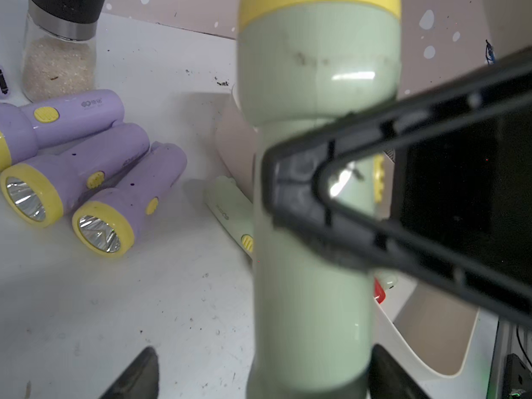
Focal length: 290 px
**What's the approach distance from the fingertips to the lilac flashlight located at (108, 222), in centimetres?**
Looking down the gripper's axis, the fingertips are behind the lilac flashlight located at (108, 222) by 11.4 centimetres.

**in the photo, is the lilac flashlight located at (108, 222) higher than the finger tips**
Yes.

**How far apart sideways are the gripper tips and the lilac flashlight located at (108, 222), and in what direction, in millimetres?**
Relative to the jaws, the side-to-side position of the lilac flashlight located at (108, 222) is 110 millimetres left.

